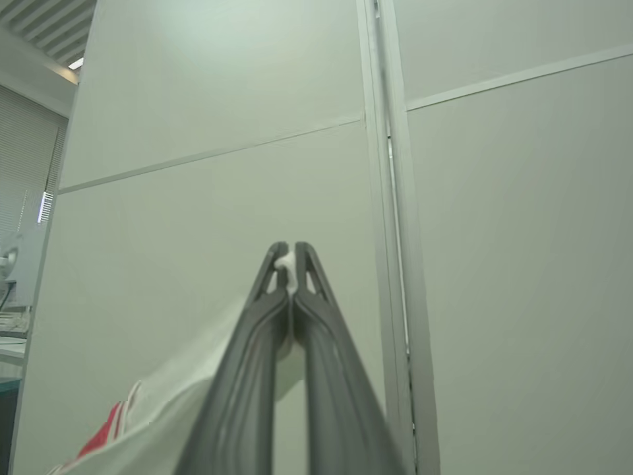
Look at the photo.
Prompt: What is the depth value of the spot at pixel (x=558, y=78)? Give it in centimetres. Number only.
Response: 56.3

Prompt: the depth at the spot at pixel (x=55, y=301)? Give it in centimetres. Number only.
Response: 87.3

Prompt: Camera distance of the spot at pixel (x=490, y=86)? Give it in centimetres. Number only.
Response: 59.8

